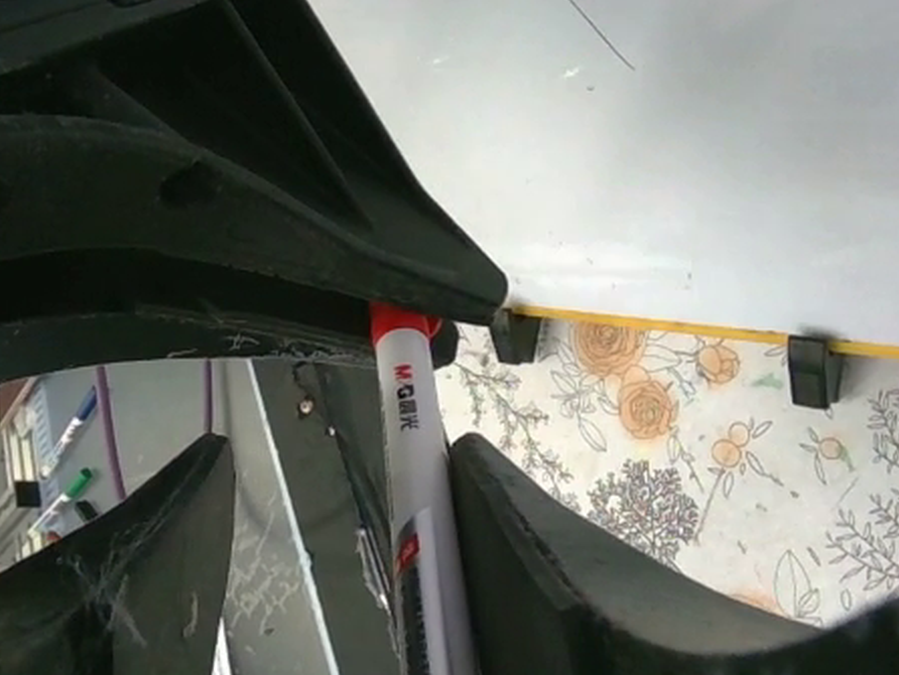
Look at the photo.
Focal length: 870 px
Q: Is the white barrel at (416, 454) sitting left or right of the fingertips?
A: The side of the gripper that the white barrel at (416, 454) is on is the right.
